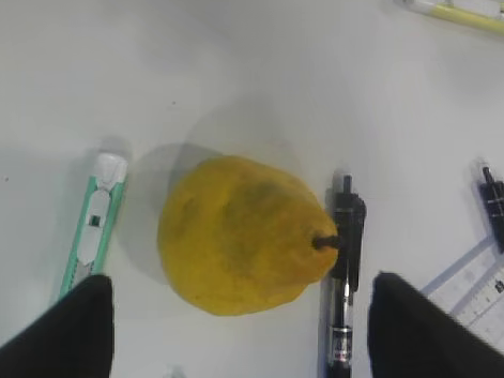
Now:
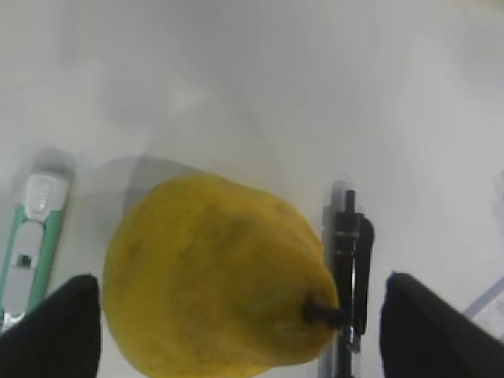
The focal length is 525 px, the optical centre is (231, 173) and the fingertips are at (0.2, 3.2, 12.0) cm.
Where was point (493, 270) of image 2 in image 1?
[461, 245]
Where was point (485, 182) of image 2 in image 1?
[454, 173]
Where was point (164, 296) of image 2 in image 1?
[210, 238]
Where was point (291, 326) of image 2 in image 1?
[304, 251]
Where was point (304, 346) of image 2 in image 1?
[313, 267]
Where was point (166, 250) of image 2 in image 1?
[211, 205]
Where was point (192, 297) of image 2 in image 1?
[231, 237]
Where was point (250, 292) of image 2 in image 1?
[274, 230]
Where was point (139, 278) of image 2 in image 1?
[191, 226]
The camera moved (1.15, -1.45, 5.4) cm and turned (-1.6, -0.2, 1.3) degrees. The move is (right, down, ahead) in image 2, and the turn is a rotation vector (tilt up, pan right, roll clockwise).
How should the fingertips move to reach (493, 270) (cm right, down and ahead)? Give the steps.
Same point in image 1: (461, 245)
Lens distortion: small
Corrected for the turn = (461, 245) rotated by (1.6, 0.2, -1.3) degrees = (464, 225)
Disparity in y = 225 - 270 = -45 px
Pixels from centre = 225 - 173 = 52 px
Depth = (focal length * move down - pixels from centre * move ahead) / disparity = (525 * (-1.45) - 52 * 5.4) / (-45) = (-761.25 - 280.8) / (-45) = -1042.05 / (-45) = 23.2 cm
Right of the camera = (x - centre x) * depth / focal length = (493 - 231) * 23.2 / 525 = 11.6 cm
Down from the camera = (y - centre y) * depth / focal length = (270 - 173) * 23.2 / 525 = 4.3 cm
Offset = (right, down, depth) - fingertips = (11.6, 4.3, 23.2) - (0.2, 3.2, 12.0) = (11.4, 1.1, 11.2) cm
Between the fingers? no
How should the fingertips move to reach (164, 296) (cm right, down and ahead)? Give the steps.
Same point in image 1: (210, 238)
Lens distortion: small
Corrected for the turn = (210, 238) rotated by (1.6, 0.2, -1.3) degrees = (213, 224)
Disparity in y = 224 - 296 = -72 px
Pixels from centre = 224 - 173 = 51 px
Depth = (focal length * move down - pixels from centre * move ahead) / disparity = (525 * (-1.45) - 51 * 5.4) / (-72) = (-761.25 - 275.4) / (-72) = -1036.65 / (-72) = 14.4 cm
Right of the camera = (x - centre x) * depth / focal length = (164 - 231) * 14.4 / 525 = -1.8 cm
Down from the camera = (y - centre y) * depth / focal length = (296 - 173) * 14.4 / 525 = 3.4 cm
Offset = (right, down, depth) - fingertips = (-1.8, 3.4, 14.4) - (0.2, 3.2, 12.0) = (-2.0, 0.2, 2.4) cm
Between the fingers? no
